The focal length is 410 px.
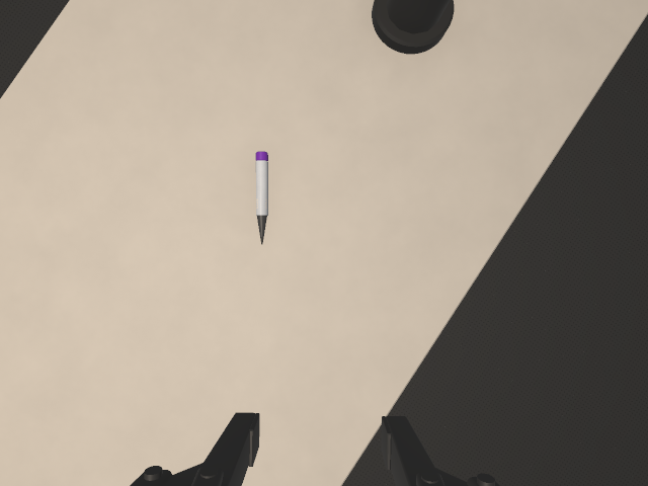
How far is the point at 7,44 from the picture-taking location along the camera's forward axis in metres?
1.218

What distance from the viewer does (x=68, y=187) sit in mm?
462

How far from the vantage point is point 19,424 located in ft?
1.497

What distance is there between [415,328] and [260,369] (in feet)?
0.594

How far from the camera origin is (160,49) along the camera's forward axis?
468mm

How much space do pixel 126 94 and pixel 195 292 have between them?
23.7cm

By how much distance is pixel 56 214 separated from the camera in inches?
18.17

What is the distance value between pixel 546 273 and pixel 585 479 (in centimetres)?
62.7

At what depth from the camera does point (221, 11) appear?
471 mm

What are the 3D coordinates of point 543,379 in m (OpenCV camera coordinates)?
(0.660, 0.410, 1.242)

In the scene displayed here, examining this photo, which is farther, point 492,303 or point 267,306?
point 492,303

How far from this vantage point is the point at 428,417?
48.45 inches

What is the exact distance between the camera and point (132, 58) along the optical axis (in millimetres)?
467

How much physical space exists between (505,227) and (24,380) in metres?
0.567

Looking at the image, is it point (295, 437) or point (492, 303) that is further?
point (492, 303)

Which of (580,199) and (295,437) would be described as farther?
(580,199)

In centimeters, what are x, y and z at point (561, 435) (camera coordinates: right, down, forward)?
(71.4, 58.0, 124.0)
